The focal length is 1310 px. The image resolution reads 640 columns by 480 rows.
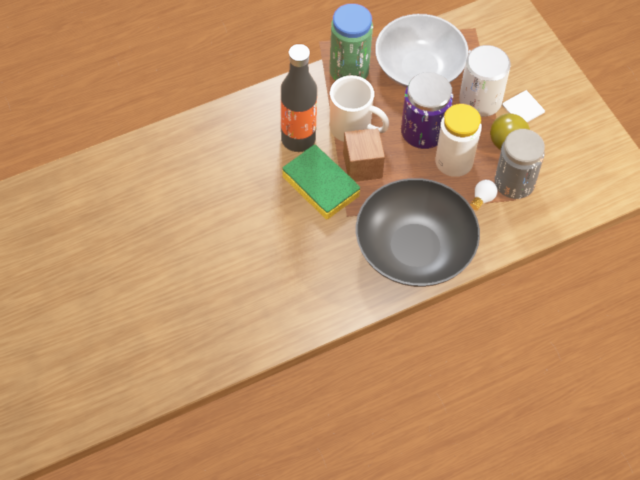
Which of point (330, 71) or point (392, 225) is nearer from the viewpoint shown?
point (392, 225)

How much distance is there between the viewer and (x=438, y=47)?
2.329m

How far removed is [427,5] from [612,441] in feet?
4.312

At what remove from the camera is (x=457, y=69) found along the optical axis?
89.99 inches

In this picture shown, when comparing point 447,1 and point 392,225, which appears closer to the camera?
point 392,225

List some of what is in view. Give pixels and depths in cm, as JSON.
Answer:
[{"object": "tile", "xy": [524, 106], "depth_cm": 227.3}]

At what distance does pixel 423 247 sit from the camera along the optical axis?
6.977 feet

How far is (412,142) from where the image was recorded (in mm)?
2215

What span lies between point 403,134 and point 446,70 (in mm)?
165

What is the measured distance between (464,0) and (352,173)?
5.151 feet

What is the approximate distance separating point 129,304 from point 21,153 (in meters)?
1.366

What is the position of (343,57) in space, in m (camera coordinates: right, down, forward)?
(0.040, -0.309, 2.222)

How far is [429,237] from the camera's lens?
2.136 m

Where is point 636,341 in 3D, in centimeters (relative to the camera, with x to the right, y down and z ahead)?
(74.3, 23.8, 308.5)

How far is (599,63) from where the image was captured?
3.499 meters

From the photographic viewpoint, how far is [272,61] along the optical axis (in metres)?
3.481

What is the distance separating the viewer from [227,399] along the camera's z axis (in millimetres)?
2990
